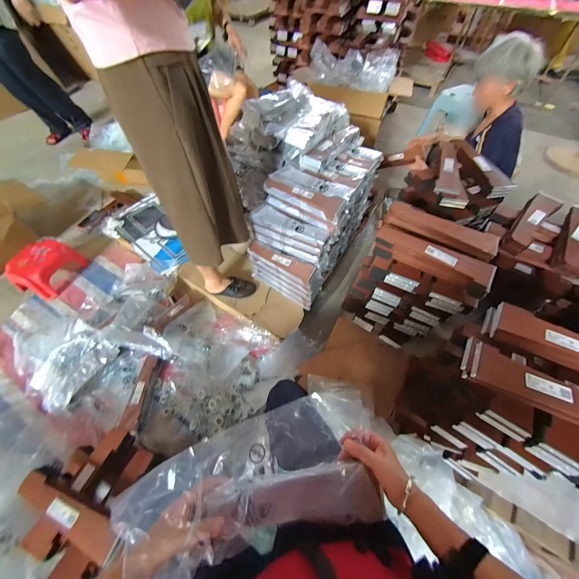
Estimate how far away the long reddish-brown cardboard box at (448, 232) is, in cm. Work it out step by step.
Edges: (386, 211), (497, 250)
True size ≈ 33.7 cm
Size in the image = √((497 − 386)² + (250 − 211)²) = 118 px
Focal length ≈ 260 px
Distance from the camera = focal length × true size ÷ size in the image = 260 × 33.7 ÷ 118 = 74.3 cm
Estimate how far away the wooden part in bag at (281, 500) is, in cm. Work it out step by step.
Edges: (201, 508), (379, 489)
True size ≈ 28.5 cm
Size in the image = √((379 − 201)² + (508 − 489)²) = 179 px
Distance from the camera = focal length × true size ÷ size in the image = 260 × 28.5 ÷ 179 = 41.4 cm
